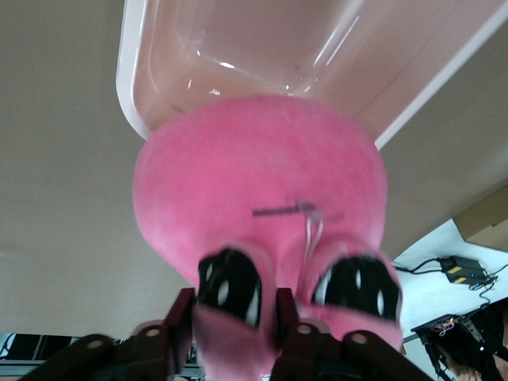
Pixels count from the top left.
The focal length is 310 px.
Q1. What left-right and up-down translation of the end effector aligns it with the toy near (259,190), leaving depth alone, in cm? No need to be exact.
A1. right by 1cm, up by 6cm

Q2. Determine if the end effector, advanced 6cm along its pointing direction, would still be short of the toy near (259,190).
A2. nope

